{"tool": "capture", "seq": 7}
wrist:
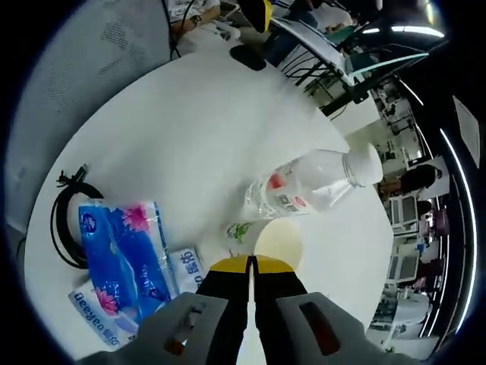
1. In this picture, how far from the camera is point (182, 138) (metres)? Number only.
0.206
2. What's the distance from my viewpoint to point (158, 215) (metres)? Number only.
0.160
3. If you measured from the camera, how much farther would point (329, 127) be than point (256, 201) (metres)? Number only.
0.220
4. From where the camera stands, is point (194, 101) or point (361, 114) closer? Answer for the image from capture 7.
point (194, 101)
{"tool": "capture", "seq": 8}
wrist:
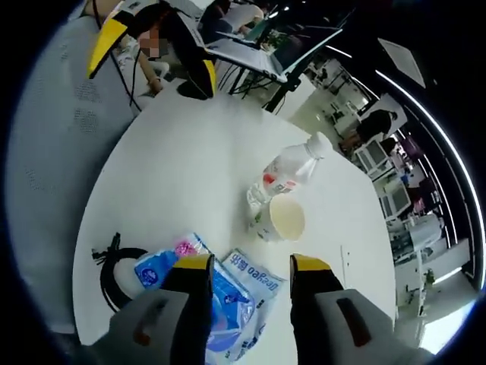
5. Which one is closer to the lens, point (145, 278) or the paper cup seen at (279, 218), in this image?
point (145, 278)
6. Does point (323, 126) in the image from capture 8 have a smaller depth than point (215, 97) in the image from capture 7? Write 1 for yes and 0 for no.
0
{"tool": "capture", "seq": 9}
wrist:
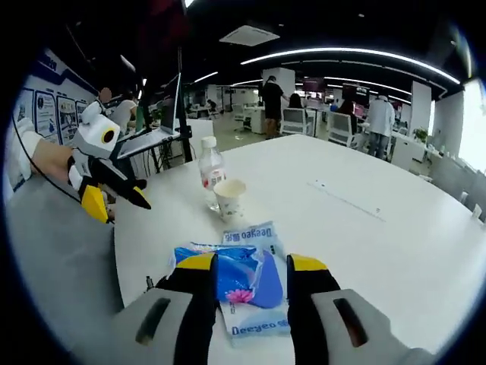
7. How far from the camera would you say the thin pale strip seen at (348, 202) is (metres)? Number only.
0.396
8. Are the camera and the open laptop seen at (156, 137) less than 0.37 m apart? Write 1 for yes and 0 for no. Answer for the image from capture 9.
0
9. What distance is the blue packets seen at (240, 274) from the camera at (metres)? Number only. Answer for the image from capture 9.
0.208
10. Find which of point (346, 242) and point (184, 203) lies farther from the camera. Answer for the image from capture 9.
point (184, 203)
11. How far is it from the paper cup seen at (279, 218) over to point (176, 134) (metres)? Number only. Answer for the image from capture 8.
0.259
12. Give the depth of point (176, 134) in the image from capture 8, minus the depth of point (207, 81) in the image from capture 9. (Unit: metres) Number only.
-4.483
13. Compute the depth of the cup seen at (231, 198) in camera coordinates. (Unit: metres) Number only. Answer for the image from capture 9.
0.304
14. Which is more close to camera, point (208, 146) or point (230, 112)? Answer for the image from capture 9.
point (208, 146)
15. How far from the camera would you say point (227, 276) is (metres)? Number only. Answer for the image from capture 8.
0.195
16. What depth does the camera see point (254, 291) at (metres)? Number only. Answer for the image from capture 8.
0.208
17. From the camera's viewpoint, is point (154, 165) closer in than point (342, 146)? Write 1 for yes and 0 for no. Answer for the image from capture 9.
0
